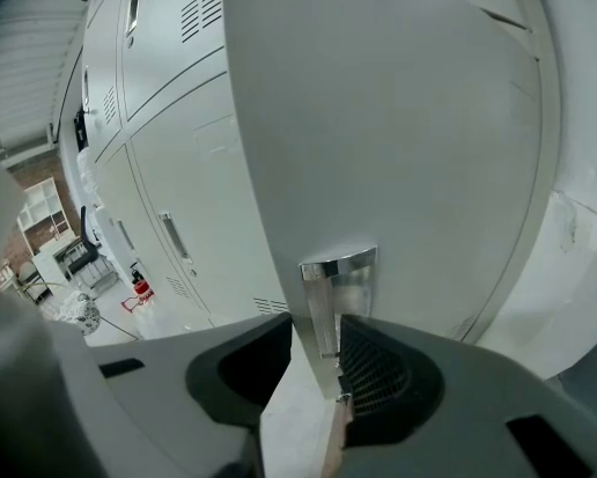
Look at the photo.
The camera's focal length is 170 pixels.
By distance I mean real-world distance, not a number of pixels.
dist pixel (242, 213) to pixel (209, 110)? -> 12.8 centimetres.
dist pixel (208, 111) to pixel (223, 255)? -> 20.0 centimetres.
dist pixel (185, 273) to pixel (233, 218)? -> 22.5 centimetres.
